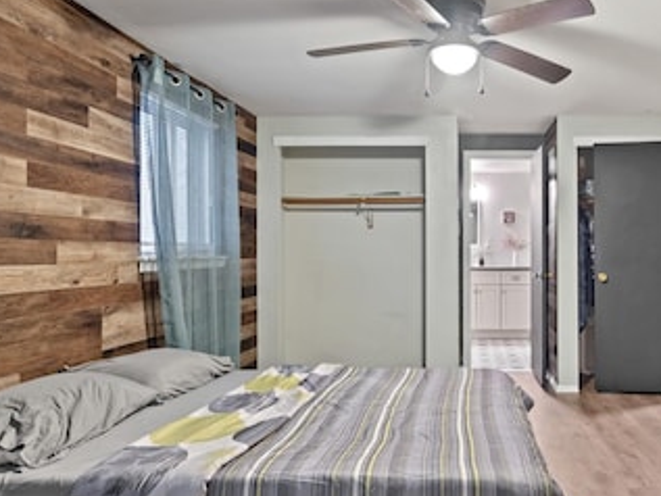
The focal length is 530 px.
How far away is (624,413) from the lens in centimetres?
354

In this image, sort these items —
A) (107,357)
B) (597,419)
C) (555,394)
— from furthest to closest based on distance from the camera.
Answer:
(555,394) > (597,419) > (107,357)

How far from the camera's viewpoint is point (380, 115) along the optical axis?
4.42 metres

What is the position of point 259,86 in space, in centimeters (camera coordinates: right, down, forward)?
(-42, -109, 390)

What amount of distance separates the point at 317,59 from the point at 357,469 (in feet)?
7.94

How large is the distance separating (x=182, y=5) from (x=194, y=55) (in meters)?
0.66

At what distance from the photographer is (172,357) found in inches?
112

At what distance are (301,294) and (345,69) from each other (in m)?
2.14

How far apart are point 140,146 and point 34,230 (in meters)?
0.81

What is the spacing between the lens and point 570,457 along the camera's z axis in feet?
9.37

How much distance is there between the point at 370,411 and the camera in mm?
2202

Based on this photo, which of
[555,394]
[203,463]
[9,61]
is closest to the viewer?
[203,463]

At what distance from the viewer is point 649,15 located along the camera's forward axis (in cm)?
232

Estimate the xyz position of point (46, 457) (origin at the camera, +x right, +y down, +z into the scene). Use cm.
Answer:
(-84, 66, 190)

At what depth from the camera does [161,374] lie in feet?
8.62

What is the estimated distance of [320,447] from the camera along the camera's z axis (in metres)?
1.83

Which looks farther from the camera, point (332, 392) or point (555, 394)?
point (555, 394)

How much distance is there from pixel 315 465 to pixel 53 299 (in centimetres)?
150

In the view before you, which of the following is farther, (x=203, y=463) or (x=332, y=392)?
(x=332, y=392)

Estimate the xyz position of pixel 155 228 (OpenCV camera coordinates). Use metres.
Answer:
(-0.87, -0.10, 3.16)

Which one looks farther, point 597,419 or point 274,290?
point 274,290

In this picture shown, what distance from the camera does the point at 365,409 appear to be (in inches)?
87.9

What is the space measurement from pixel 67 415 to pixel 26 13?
5.29ft
